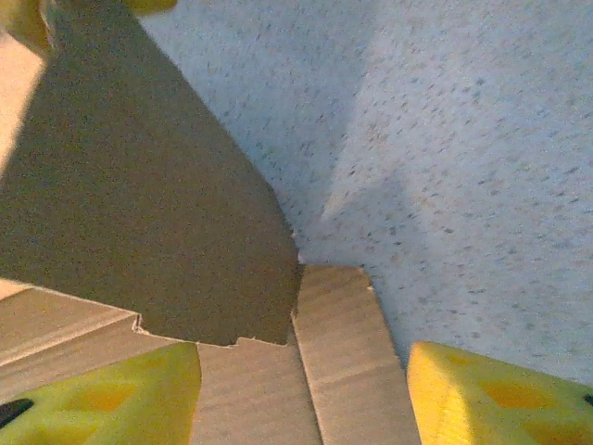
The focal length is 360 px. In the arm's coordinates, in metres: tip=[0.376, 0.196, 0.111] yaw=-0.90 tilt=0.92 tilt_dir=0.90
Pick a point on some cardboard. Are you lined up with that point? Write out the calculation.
Cardboard: pixel (330, 387)
Spot straight below the gripper: (359, 373)
Gap right in the picture ≈ -0.015 m
Gap up in the picture ≈ -0.006 m
Picture right, in the arm's axes = (cos(yaw), sin(yaw)) = (cos(-0.90), sin(-0.90)) = (0.622, -0.783)
Picture up, in the arm's axes = (-sin(yaw), cos(yaw)) = (0.783, 0.622)
Move = gap right · picture right + gap up · picture up = -0.015 · (0.622, -0.783) + (-0.006) · (0.783, 0.622) = (-0.014, 0.008) m
New position = tip + move = (0.376, 0.196) + (-0.014, 0.008) = (0.362, 0.204) m
Distance to move = √((-0.014)² + 0.008²) = 0.016 m
Lined up (within 0.02 m)? 0.016 < 0.02, so yes
